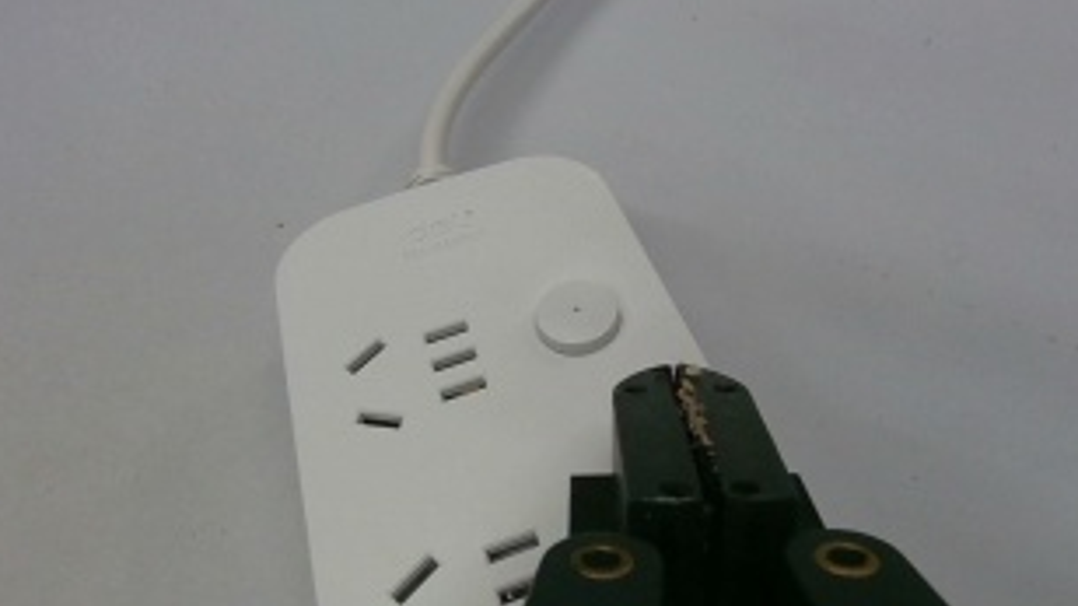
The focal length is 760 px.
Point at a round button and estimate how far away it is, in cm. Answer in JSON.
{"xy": [575, 317], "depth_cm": 12.9}
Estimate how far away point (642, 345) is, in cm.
12.8
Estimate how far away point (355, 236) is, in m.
0.15
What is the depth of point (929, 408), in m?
0.15
